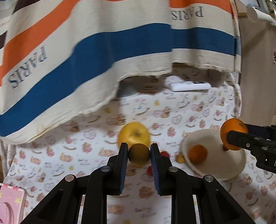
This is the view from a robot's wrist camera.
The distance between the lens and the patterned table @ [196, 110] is 36.9 cm.
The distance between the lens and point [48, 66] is 17.7 cm.
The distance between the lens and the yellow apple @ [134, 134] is 27.8 cm.
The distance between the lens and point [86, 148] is 31.7 cm.
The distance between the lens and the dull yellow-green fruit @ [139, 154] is 10.7 cm.
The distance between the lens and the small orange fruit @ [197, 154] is 24.4 cm.
